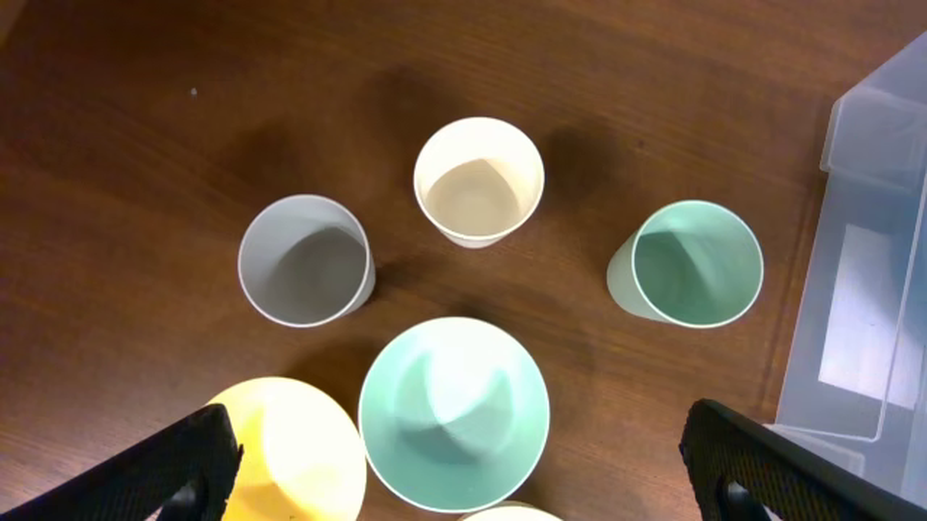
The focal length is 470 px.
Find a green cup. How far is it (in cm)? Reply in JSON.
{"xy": [697, 265], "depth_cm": 33.4}
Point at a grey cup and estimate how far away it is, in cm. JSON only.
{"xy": [303, 261], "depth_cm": 35.3}
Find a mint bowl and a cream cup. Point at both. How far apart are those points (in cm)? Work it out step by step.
Mint bowl: at (455, 414), depth ~ 33.9 cm
Cream cup: at (478, 181), depth ~ 36.4 cm
Difference across the image ~ 17.3 cm
Depth difference = 36.4 - 33.9 = 2.5 cm
Distance = sqrt(difference across the image**2 + depth difference**2) = sqrt(17.3**2 + 2.5**2) = 17.5 cm
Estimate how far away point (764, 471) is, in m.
0.071
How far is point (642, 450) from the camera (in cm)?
33.8
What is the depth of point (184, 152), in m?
0.373
